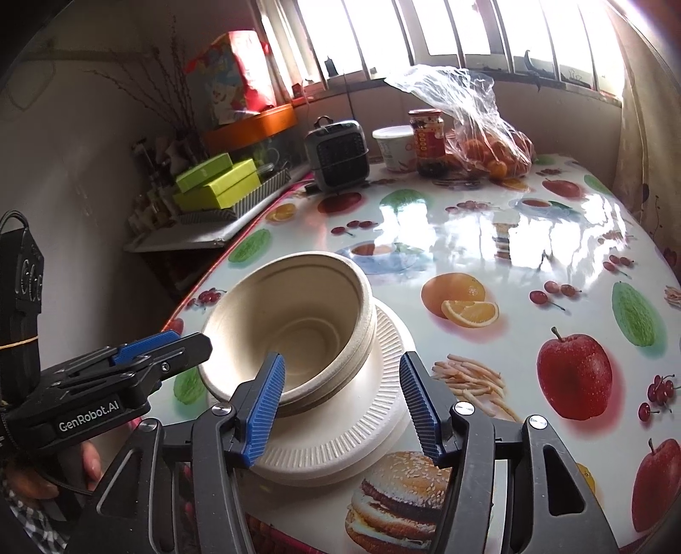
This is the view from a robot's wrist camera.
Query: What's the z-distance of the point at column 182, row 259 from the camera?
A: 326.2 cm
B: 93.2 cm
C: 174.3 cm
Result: B
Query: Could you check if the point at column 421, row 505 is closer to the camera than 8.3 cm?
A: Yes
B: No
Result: B
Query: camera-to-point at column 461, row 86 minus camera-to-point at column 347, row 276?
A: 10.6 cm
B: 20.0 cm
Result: B
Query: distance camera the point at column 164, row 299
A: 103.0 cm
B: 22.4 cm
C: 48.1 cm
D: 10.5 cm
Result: A
